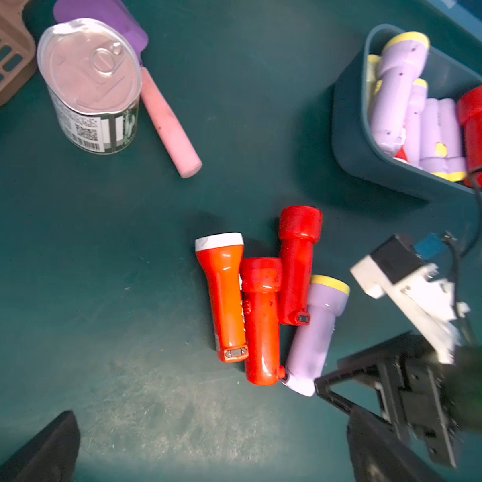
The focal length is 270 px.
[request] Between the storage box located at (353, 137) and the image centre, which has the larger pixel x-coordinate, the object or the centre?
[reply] The object
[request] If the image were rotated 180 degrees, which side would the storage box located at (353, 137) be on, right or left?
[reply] Left
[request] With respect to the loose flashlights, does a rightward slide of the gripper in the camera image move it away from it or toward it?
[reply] Toward it
